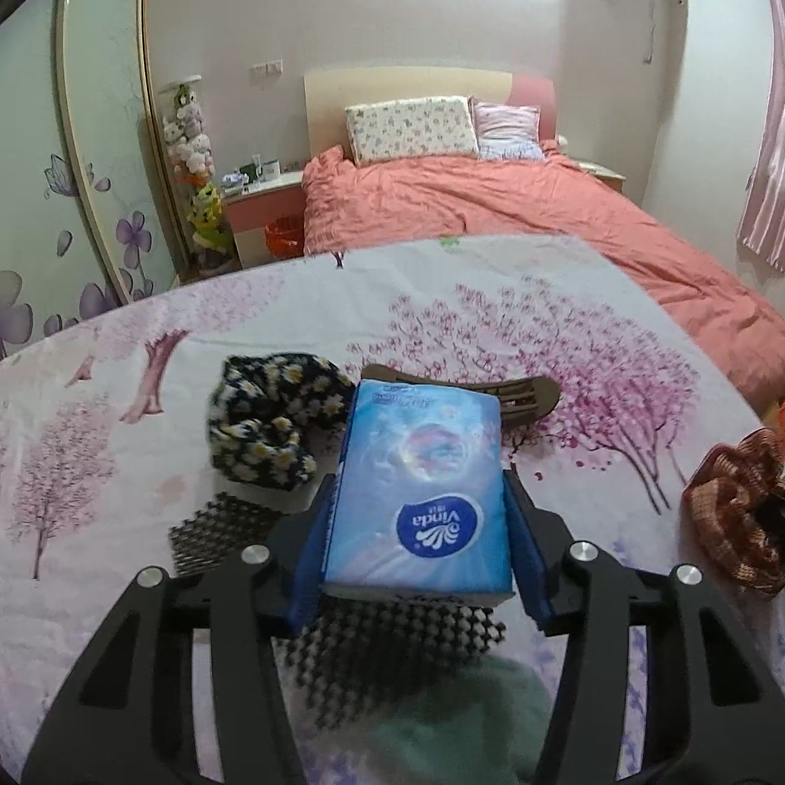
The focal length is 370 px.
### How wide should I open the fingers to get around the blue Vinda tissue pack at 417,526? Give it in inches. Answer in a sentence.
The blue Vinda tissue pack at 417,526 is roughly 1.9 in across.

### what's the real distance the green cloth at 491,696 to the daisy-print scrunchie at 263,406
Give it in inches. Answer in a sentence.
The 3D distance between the green cloth at 491,696 and the daisy-print scrunchie at 263,406 comes to 5.7 in.

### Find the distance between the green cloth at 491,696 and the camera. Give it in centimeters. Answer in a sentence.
The depth of the green cloth at 491,696 is 9.5 cm.

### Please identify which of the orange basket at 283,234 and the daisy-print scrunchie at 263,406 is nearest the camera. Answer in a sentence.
Between the orange basket at 283,234 and the daisy-print scrunchie at 263,406, the lens is nearest to the daisy-print scrunchie.

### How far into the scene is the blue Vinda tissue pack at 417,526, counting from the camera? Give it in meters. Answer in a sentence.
From the lens, the blue Vinda tissue pack at 417,526 is about 0.099 m away.

